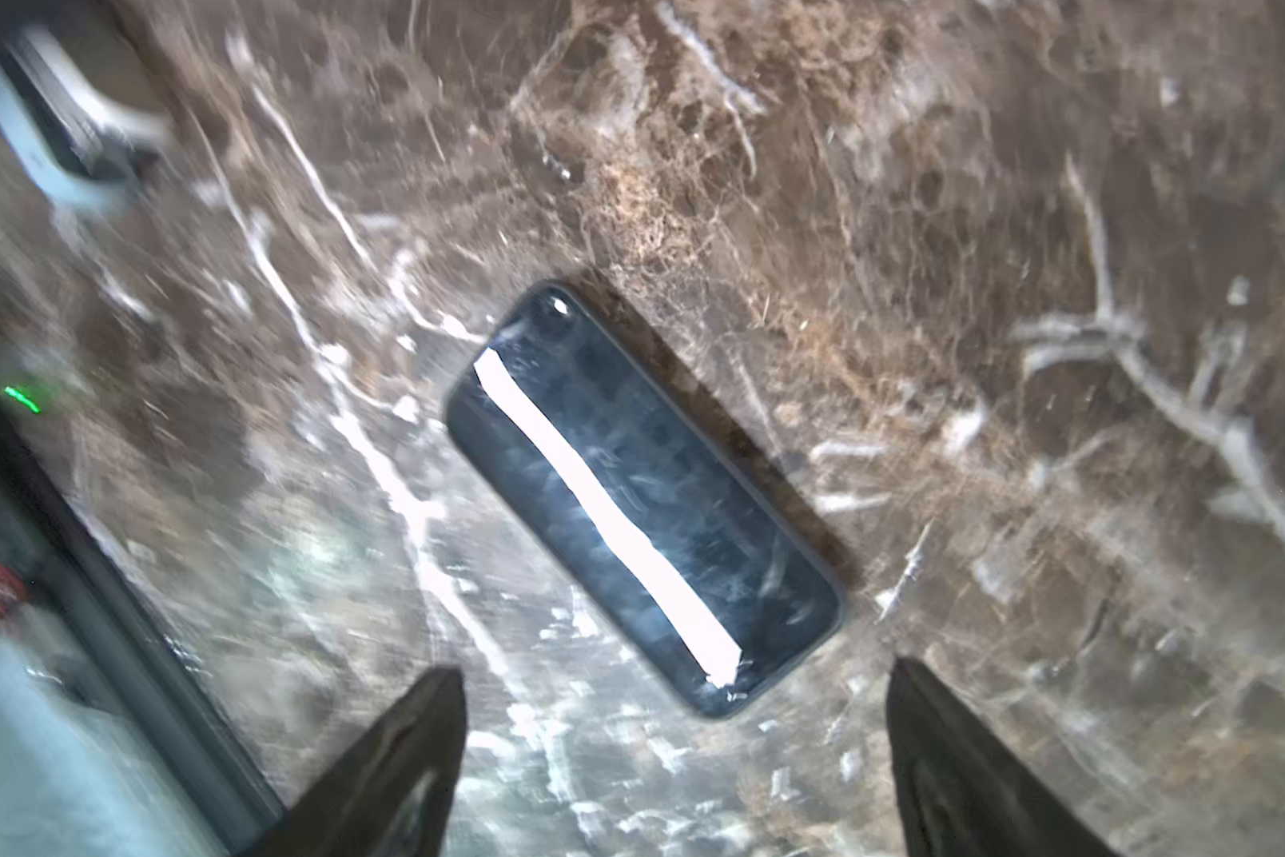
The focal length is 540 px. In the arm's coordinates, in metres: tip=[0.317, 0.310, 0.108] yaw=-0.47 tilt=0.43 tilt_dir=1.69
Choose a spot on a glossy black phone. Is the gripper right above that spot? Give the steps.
Glossy black phone: pixel (666, 533)
Spot straight below the gripper: (735, 513)
Error right in the picture ≈ -0.024 m
Error up in the picture ≈ -0.008 m
Picture right, in the arm's axes = (cos(yaw), sin(yaw)) = (cos(-0.47), sin(-0.47)) = (0.892, -0.453)
Picture up, in the arm's axes = (-sin(yaw), cos(yaw)) = (0.453, 0.892)
Move = error right × picture right + error up × picture up = -0.024 × (0.892, -0.453) + (-0.008) × (0.453, 0.892) = (-0.025, 0.004) m
New position = tip + move = (0.317, 0.310) + (-0.025, 0.004) = (0.292, 0.314) m
Distance to move = √((-0.025)² + 0.004²) = 0.025 m
Lined up (within 0.02 m)? 0.025 ≥ 0.02, so no
